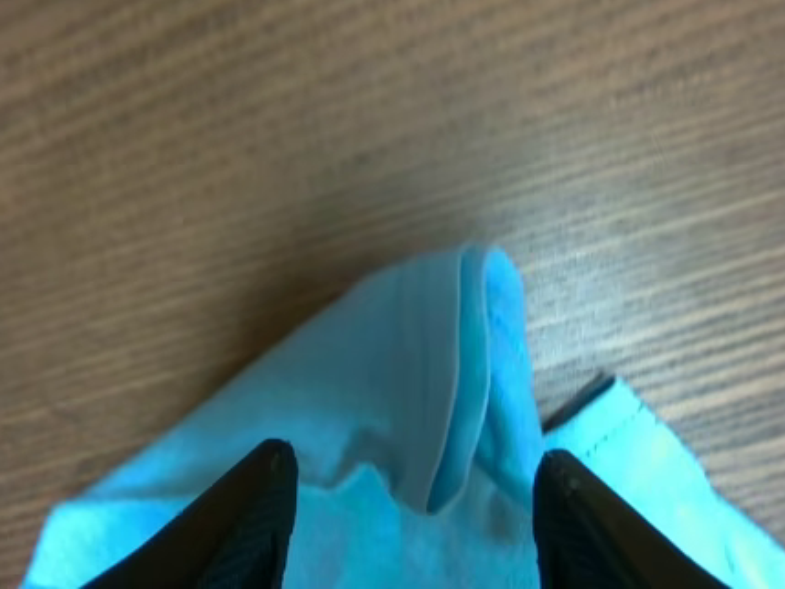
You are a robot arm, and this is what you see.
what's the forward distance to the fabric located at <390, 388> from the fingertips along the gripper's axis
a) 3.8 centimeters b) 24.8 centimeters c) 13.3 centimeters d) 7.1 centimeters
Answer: a
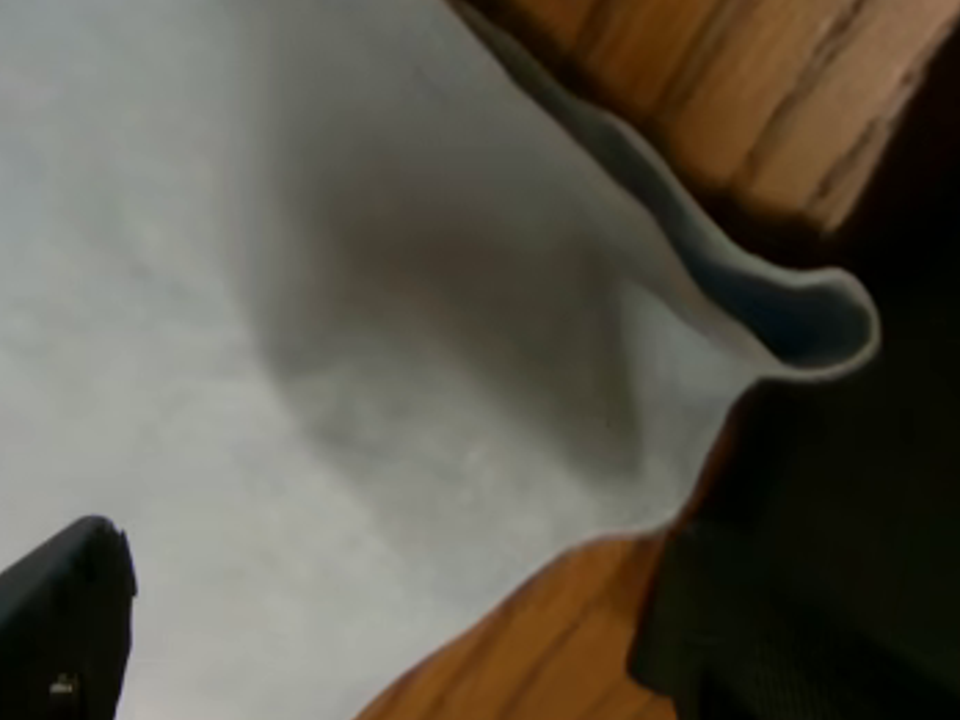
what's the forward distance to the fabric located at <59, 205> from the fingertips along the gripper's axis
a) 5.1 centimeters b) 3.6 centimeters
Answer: b
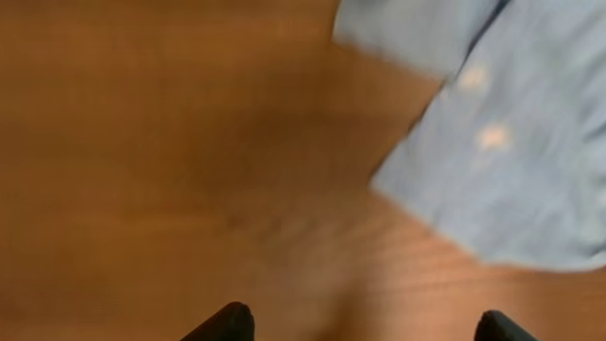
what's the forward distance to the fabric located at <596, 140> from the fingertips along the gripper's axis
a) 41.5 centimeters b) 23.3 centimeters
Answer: b
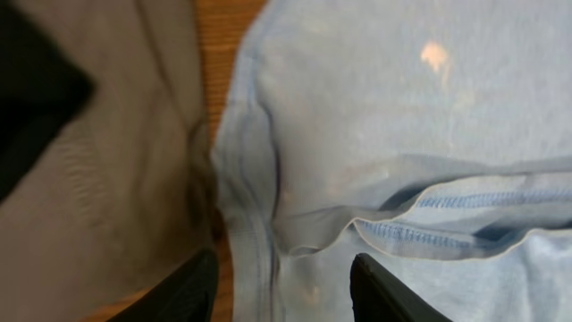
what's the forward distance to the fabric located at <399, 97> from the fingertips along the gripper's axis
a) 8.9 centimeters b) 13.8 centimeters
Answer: a
